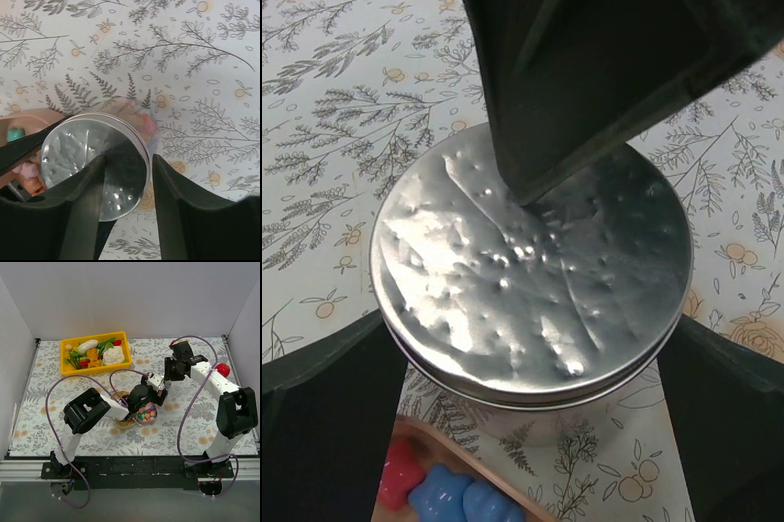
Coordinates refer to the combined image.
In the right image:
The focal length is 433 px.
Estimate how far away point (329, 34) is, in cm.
31.2
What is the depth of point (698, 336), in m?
0.11
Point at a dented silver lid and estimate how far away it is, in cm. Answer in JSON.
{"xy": [523, 280], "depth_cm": 10.3}
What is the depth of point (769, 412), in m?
0.07
